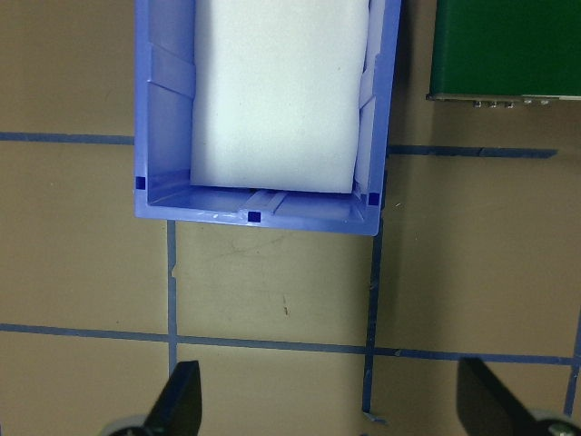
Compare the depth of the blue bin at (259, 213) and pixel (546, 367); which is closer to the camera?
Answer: The blue bin at (259, 213), I think.
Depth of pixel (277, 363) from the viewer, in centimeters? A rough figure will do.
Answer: 51 cm, roughly.
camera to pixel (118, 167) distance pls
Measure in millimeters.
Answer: About 485 mm.
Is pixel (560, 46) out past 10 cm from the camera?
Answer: yes
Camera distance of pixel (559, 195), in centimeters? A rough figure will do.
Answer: Close to 45 cm.
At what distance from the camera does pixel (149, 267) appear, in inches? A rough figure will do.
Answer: Maybe 20 in.
